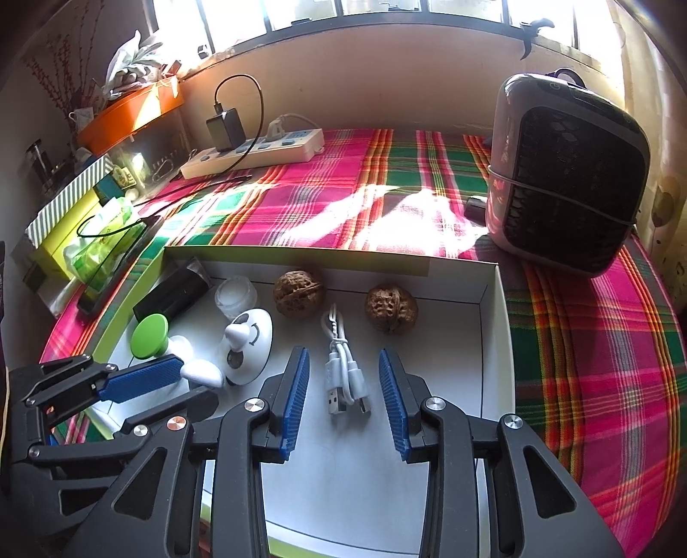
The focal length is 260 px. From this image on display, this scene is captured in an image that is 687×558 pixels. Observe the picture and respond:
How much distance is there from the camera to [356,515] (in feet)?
0.279

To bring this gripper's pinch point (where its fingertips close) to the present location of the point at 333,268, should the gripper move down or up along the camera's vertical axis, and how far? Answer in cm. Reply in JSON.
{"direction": "up", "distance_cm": 4.8}

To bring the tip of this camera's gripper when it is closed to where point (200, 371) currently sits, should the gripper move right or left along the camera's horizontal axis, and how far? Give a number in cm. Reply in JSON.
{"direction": "left", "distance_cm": 7.4}

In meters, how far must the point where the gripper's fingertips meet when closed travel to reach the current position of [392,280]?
0.051

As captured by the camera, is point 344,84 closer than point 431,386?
No

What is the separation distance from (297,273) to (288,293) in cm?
1.2

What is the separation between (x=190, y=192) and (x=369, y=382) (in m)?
0.377

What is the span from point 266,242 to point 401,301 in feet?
0.430

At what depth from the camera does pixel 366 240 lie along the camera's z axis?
19.7 cm

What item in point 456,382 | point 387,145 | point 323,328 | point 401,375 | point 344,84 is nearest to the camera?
point 401,375

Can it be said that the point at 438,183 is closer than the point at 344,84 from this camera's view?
Yes

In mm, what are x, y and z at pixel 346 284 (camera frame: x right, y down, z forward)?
(3, -2, 155)

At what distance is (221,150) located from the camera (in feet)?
1.160

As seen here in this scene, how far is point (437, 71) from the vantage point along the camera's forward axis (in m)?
0.294

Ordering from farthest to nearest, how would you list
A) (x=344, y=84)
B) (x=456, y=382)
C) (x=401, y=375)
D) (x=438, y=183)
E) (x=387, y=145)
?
(x=344, y=84), (x=387, y=145), (x=438, y=183), (x=456, y=382), (x=401, y=375)

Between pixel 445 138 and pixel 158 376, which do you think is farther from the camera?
pixel 445 138

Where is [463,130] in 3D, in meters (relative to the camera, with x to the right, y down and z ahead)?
(0.203, -0.263, 0.351)

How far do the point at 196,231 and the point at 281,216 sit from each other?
100 mm

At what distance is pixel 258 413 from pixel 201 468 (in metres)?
0.029

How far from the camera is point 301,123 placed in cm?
37.5

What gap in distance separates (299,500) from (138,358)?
0.119m

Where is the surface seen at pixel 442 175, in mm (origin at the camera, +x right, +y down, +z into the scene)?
(109, -122, 254)

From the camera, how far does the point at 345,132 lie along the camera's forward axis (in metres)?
0.383

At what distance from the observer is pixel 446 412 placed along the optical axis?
7.2 cm

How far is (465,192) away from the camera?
0.230 metres

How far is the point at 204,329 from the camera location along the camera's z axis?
16.3 centimetres

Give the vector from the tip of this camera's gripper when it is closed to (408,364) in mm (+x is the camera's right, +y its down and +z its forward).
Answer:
(33, 3, 0)
